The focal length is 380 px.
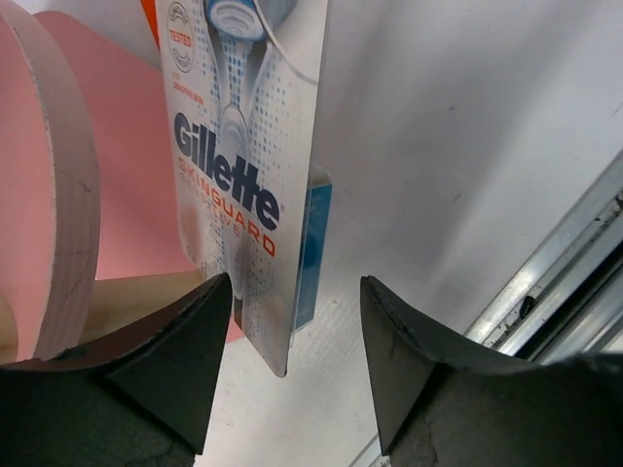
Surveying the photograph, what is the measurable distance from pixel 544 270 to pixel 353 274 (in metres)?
0.121

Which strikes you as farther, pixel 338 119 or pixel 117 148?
pixel 117 148

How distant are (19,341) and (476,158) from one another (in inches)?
9.81

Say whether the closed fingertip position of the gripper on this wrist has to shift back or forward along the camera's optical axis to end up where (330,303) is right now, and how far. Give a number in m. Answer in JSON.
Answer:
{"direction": "forward", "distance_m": 0.133}

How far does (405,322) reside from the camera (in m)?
0.096

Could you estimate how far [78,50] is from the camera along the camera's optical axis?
1.126ft

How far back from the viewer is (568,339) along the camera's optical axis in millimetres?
231

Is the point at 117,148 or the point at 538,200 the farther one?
the point at 117,148

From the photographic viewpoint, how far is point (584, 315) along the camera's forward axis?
9.00 inches

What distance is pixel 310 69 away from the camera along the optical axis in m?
0.081

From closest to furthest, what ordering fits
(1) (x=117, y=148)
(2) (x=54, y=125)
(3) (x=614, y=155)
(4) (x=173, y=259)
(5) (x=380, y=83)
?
(2) (x=54, y=125) → (3) (x=614, y=155) → (5) (x=380, y=83) → (4) (x=173, y=259) → (1) (x=117, y=148)

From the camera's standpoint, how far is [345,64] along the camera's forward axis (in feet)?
0.909

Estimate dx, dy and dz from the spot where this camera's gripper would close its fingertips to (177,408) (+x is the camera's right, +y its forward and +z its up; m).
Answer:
(-0.026, -0.059, -0.023)

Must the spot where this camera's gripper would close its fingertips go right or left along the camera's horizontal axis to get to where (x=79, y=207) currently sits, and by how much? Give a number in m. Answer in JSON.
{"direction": "left", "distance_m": 0.063}

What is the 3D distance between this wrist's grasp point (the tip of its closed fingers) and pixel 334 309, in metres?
0.139

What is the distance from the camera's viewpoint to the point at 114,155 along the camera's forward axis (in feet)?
1.070

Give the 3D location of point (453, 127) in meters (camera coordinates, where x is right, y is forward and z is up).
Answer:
(0.094, 0.250, 0.072)

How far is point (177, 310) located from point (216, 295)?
0.023 m

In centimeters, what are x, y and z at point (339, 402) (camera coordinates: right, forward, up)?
(2.2, 28.1, -12.1)

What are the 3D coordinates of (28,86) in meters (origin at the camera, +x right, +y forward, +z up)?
(-0.086, 0.115, 0.046)

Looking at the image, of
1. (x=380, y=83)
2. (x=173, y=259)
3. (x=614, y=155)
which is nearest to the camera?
(x=614, y=155)

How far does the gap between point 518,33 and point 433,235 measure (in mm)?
136

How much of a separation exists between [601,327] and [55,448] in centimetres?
27.0

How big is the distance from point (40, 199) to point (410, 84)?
23.0 centimetres

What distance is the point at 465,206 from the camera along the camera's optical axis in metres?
0.248

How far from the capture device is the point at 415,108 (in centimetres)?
25.9

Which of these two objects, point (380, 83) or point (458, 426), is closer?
point (458, 426)
